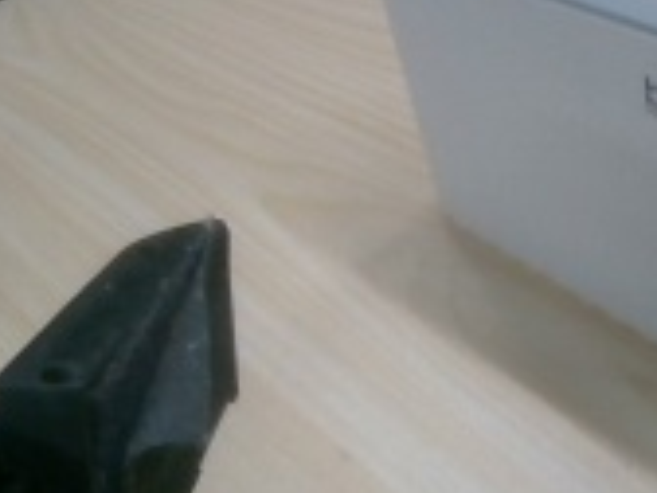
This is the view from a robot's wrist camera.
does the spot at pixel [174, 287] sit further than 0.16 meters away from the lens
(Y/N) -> N
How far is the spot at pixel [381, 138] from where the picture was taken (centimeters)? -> Roughly 33.9 centimeters.
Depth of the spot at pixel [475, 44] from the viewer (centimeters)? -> 21.2 centimeters.
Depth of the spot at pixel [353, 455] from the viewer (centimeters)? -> It's about 24.4 centimeters away.
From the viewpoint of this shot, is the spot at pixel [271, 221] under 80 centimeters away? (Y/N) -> Y
